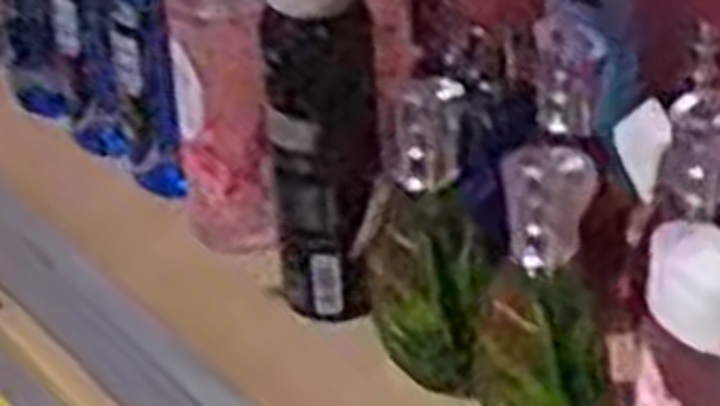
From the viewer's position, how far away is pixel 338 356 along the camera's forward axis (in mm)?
678

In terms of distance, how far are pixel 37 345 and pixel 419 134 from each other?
0.654 feet

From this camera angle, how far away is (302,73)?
629 mm

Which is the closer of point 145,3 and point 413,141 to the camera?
point 413,141

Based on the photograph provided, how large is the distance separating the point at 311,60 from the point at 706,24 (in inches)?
6.59

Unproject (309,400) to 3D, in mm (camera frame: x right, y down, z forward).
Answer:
(-22, 85, 699)

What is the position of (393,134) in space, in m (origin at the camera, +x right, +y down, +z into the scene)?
(0.012, -0.024, 0.583)

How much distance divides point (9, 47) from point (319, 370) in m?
0.257

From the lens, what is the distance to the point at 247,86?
2.143ft

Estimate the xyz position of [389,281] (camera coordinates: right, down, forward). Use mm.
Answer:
(12, 31, 634)

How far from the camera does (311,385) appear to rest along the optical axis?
2.279ft

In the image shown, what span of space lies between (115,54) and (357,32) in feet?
0.519

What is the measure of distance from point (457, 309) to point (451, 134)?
2.83 inches

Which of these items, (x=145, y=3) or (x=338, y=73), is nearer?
(x=338, y=73)

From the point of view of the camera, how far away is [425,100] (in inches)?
22.48

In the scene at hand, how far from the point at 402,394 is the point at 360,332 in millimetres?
32

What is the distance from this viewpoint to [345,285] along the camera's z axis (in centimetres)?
65.2

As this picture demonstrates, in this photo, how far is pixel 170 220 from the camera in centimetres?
78.3

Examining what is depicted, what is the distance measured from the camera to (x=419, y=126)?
22.71 inches

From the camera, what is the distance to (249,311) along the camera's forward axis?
2.394 ft
